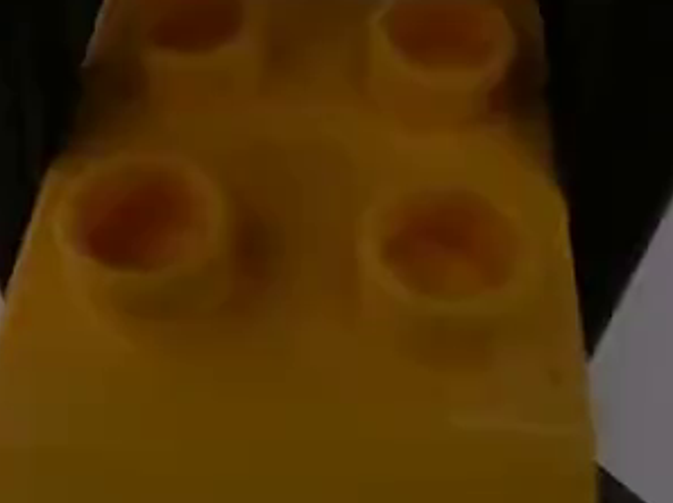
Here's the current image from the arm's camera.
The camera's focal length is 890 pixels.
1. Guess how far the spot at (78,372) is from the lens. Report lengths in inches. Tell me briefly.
The depth of the spot at (78,372) is 1.8 in.
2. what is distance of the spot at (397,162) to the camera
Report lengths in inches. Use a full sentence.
Seen from the camera, the spot at (397,162) lies at a depth of 2.2 in.
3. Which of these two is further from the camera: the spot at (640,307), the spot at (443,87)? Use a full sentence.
In this photo, of the spot at (640,307) and the spot at (443,87), the more distant one is the spot at (640,307).
